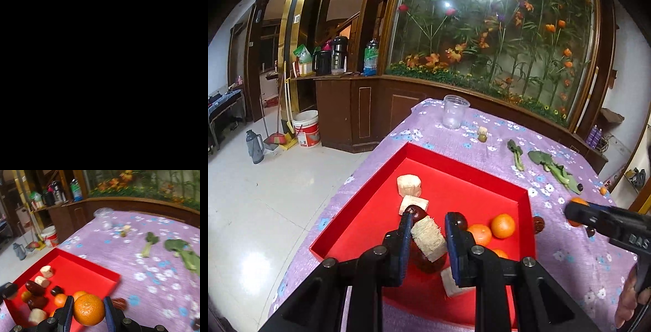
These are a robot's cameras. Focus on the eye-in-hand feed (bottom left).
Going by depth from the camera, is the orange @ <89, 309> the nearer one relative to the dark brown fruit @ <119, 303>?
Yes.

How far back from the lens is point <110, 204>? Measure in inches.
About 51.0 inches.

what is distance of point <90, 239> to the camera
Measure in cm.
About 44.8 centimetres.

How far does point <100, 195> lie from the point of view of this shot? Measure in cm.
About 132.1 centimetres.

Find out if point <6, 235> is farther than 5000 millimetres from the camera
No.

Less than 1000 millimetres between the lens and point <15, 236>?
No.

